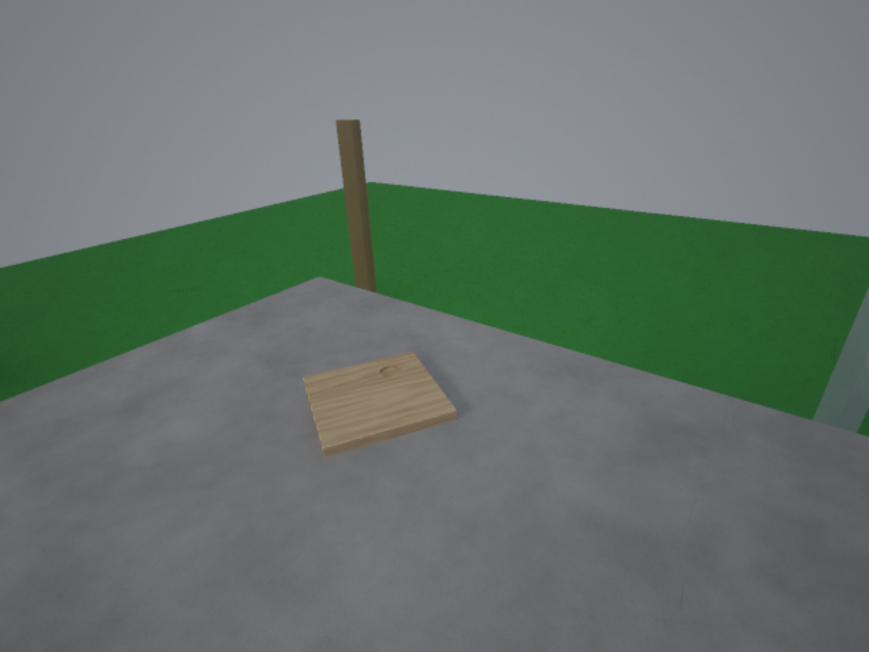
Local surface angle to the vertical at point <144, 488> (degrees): 90 degrees
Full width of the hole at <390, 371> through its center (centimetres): 1.8 cm
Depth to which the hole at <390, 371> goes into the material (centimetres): 0.3 cm
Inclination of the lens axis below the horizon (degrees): 27 degrees
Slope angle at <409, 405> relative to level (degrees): 0 degrees
